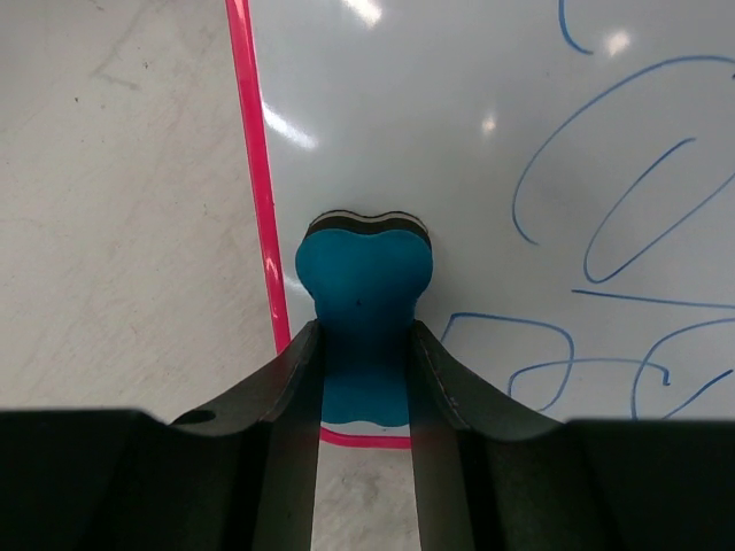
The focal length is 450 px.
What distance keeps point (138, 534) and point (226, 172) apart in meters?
0.23

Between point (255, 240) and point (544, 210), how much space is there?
0.471 ft

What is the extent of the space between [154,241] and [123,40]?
12.4cm

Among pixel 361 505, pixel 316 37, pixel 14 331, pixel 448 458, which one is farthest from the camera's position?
pixel 14 331

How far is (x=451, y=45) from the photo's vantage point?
0.396 ft

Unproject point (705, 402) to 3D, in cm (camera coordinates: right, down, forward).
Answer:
(12.8, 4.6, 16.9)

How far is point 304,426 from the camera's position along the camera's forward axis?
0.09 metres

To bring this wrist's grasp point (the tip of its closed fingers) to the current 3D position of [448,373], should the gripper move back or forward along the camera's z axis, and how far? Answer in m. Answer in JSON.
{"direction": "back", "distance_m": 0.050}

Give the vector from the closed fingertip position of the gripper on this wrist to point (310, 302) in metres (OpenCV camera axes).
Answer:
(-0.019, -0.010, 0.006)

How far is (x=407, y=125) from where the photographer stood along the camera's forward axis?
0.13m

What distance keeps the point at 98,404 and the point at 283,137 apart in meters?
0.17

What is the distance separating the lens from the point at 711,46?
0.12m

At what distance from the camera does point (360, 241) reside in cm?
13.3

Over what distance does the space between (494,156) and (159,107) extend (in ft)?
0.65

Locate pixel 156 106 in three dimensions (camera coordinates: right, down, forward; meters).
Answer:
(-0.117, -0.097, 0.245)

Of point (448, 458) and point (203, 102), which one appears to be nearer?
point (448, 458)

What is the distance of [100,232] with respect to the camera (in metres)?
0.23

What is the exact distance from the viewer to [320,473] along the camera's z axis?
0.20 m

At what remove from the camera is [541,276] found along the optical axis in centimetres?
14.9

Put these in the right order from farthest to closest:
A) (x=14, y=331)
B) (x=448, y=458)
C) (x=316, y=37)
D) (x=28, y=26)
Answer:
(x=28, y=26) → (x=14, y=331) → (x=316, y=37) → (x=448, y=458)

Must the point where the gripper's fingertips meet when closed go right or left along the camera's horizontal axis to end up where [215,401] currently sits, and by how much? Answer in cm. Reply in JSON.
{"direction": "left", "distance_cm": 2.7}

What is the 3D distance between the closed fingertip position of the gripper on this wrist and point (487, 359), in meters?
0.05

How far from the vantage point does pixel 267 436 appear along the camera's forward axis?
0.06 m

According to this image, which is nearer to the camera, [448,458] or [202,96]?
[448,458]

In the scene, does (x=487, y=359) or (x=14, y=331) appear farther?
(x=14, y=331)

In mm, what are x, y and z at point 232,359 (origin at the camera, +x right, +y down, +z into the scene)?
(-66, 38, 216)

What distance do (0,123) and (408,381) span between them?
274 mm
